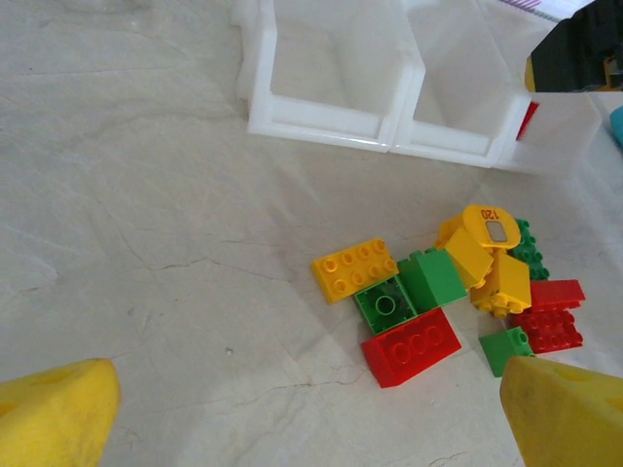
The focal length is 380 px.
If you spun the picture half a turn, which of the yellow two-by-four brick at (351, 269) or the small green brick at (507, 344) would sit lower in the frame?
the yellow two-by-four brick
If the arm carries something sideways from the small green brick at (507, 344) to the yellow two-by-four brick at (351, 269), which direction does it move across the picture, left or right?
left
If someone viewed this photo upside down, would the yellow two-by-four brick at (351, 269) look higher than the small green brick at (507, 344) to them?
no
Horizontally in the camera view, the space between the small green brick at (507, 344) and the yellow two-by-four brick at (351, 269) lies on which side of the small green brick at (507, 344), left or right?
left
